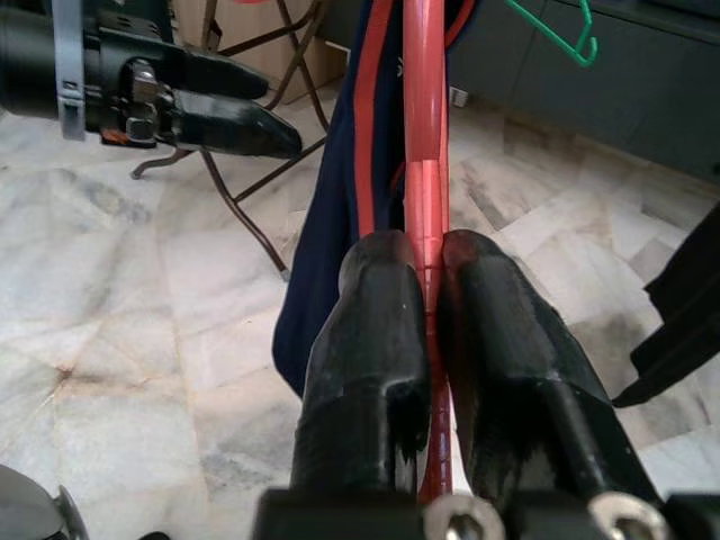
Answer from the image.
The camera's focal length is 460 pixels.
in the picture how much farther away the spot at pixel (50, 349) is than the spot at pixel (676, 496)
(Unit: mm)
Approx. 850mm.

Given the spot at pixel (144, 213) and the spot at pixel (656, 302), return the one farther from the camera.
The spot at pixel (144, 213).

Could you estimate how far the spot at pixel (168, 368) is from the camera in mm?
Approx. 904mm.

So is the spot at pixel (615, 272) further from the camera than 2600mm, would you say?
No.

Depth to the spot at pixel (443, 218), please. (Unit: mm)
Approx. 99mm.

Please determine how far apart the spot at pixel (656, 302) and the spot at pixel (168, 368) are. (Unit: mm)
Approx. 982mm.

